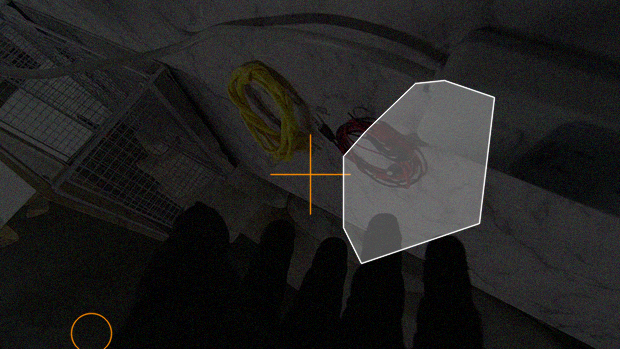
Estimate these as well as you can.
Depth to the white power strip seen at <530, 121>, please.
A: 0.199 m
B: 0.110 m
B

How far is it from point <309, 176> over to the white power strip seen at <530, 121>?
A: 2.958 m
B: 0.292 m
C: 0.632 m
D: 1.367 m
B

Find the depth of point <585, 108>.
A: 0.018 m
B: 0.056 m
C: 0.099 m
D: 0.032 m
C

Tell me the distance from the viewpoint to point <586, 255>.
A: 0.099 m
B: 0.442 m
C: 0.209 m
C

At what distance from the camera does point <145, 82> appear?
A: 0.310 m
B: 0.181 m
A

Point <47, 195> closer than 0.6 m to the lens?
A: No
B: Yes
B

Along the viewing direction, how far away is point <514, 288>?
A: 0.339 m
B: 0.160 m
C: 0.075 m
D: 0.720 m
A

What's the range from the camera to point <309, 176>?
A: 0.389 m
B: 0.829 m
A

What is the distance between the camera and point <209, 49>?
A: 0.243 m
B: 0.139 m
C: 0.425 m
A

